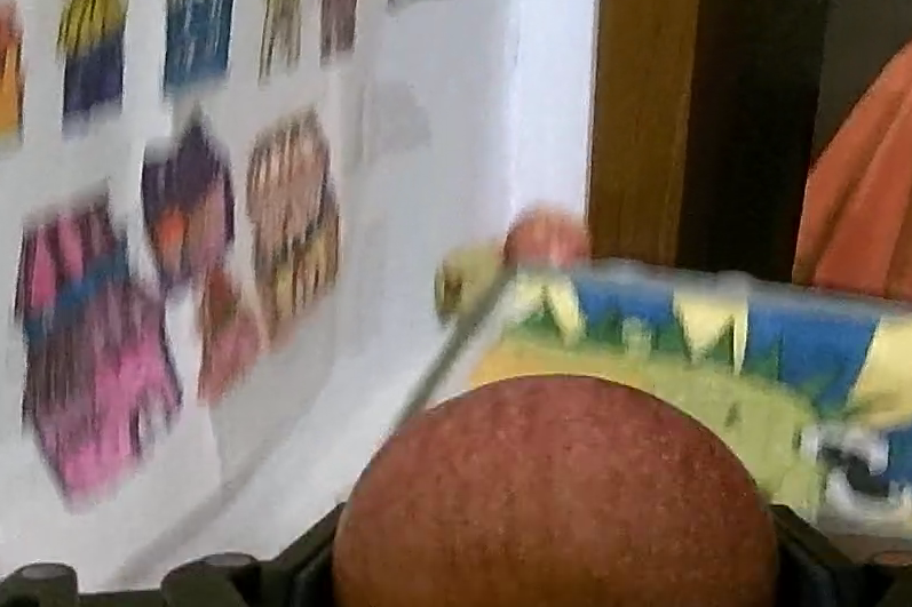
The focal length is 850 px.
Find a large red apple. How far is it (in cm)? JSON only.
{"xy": [556, 556], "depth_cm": 10.2}
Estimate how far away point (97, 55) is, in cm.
26.2
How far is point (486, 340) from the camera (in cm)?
56.8
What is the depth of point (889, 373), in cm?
56.3
